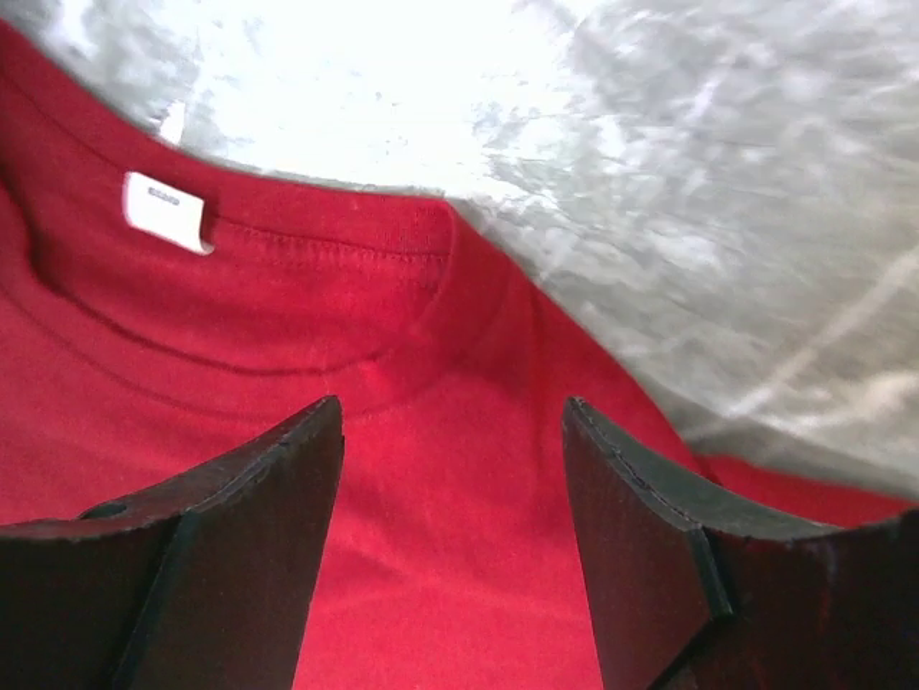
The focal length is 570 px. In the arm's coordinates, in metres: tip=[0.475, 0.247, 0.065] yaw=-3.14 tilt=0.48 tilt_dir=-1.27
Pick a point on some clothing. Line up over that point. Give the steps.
Clothing: pixel (154, 352)
Going straight down, the gripper lands at: (471, 359)
Gap right in the picture ≈ -0.115 m
Gap up in the picture ≈ -0.007 m
Picture right, in the arm's axes = (cos(yaw), sin(yaw)) = (cos(-3.14), sin(-3.14)) = (-1.000, -0.002)
Picture up, in the arm's axes = (-sin(yaw), cos(yaw)) = (0.002, -1.000)
Move = gap right × picture right + gap up × picture up = -0.115 × (-1.000, -0.002) + (-0.007) × (0.002, -1.000) = (0.115, 0.007) m
New position = tip + move = (0.475, 0.247) + (0.115, 0.007) = (0.590, 0.254) m
Length of the move = √(0.115² + 0.007²) = 0.115 m
Lined up before the move (within 0.02 m)? 0.115 ≥ 0.02, so no
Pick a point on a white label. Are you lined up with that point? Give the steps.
White label: pixel (164, 212)
Going straight down, the gripper lands at: (471, 359)
Gap right in the picture ≈ -0.095 m
Gap up in the picture ≈ 0.044 m
Picture right, in the arm's axes = (cos(yaw), sin(yaw)) = (cos(-3.14), sin(-3.14)) = (-1.000, -0.002)
Picture up, in the arm's axes = (-sin(yaw), cos(yaw)) = (0.002, -1.000)
Move = gap right × picture right + gap up × picture up = -0.095 × (-1.000, -0.002) + 0.044 × (0.002, -1.000) = (0.095, -0.044) m
New position = tip + move = (0.475, 0.247) + (0.095, -0.044) = (0.570, 0.203) m
Length of the move = √(0.095² + (-0.044)²) = 0.105 m
Lined up (within 0.02 m)? 0.105 ≥ 0.02, so no
